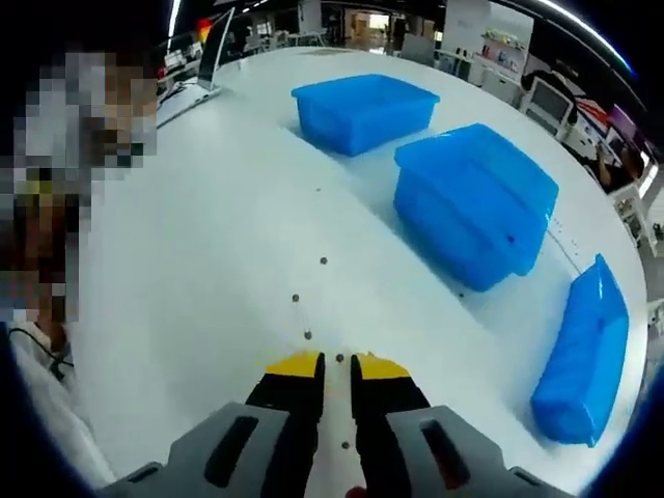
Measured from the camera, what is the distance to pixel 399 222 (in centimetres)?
17.6

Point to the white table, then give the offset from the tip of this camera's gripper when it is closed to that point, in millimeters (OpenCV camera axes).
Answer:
[208,270], offset (-113, -40, 26)

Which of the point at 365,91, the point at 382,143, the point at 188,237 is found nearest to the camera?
the point at 188,237

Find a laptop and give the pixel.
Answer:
(208, 52)

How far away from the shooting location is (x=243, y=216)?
0.181m

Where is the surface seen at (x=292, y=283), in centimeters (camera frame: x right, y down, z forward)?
(-3.1, 2.3, 14.9)

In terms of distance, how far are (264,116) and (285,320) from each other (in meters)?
0.312

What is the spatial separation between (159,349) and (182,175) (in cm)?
21.1

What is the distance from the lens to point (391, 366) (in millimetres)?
94

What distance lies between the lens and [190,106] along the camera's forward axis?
0.372 meters

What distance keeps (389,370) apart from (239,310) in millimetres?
105

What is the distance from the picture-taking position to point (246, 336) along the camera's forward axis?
12.9cm

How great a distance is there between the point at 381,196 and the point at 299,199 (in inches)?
2.88

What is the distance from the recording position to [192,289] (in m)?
0.144

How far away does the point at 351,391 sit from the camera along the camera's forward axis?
0.108 metres

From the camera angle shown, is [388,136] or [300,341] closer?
[300,341]

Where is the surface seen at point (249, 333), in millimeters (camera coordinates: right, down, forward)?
(-57, 55, 130)

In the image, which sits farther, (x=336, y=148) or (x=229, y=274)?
(x=336, y=148)

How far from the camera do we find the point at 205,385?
10.8 cm
